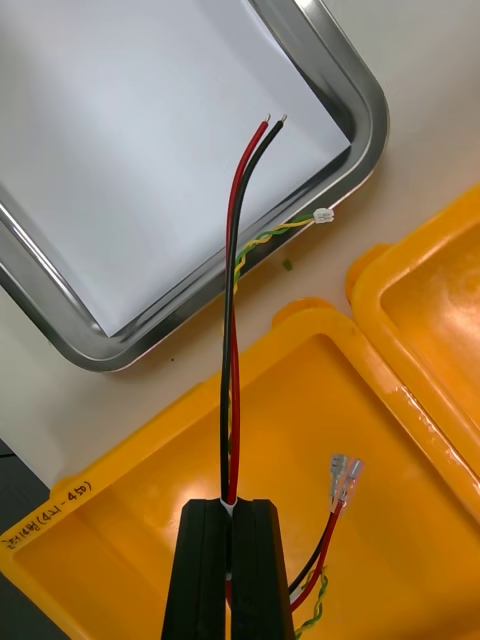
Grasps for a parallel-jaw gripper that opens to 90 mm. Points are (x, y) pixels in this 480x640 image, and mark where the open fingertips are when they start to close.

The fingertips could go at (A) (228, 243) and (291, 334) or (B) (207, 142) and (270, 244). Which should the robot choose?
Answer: B

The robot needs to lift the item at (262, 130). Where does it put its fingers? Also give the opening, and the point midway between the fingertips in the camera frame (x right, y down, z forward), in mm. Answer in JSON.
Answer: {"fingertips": [[200, 173], [284, 200]], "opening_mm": 47, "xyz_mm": [6, -70, 208]}

